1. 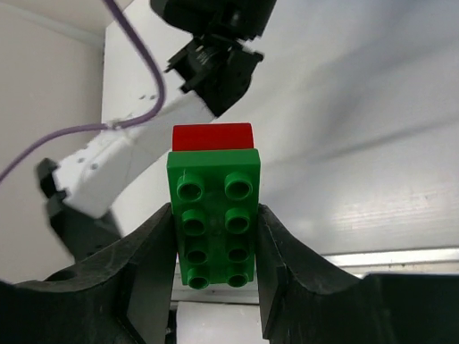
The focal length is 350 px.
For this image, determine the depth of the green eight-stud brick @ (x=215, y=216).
roughly 130 millimetres
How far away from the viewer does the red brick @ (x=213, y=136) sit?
roughly 134 millimetres
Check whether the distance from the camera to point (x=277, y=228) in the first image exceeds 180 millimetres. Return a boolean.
false
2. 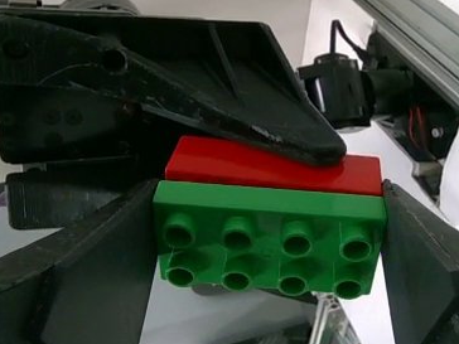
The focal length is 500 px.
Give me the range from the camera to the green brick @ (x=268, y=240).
roughly 136 millimetres
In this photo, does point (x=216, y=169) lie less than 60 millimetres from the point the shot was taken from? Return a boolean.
false
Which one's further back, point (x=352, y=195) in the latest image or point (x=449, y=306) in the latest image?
point (x=352, y=195) in the latest image
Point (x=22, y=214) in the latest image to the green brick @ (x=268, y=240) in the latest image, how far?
roughly 111 millimetres
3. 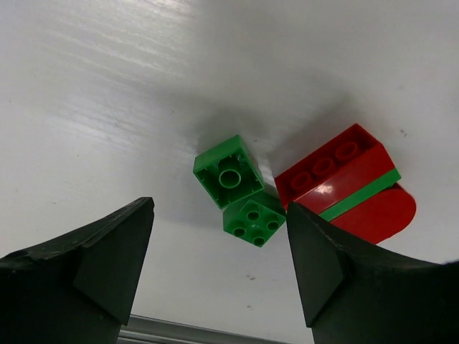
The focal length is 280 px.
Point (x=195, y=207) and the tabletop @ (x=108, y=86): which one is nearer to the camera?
the tabletop @ (x=108, y=86)
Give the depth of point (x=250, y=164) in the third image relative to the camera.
roughly 161 millimetres
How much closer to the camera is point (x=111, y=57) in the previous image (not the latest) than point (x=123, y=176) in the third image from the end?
209 millimetres
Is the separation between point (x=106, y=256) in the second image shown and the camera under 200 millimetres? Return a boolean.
true
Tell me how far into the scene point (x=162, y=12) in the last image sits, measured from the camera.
roughly 142 millimetres
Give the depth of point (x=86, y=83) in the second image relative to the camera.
roughly 173 millimetres
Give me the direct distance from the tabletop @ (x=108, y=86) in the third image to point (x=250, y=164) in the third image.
roughly 92 millimetres
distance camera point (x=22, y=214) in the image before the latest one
roughly 201 millimetres
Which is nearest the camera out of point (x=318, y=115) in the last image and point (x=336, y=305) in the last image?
point (x=336, y=305) in the last image
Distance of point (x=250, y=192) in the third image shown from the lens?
roughly 169 millimetres
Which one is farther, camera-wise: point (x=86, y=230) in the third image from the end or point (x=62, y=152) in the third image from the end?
point (x=62, y=152) in the third image from the end
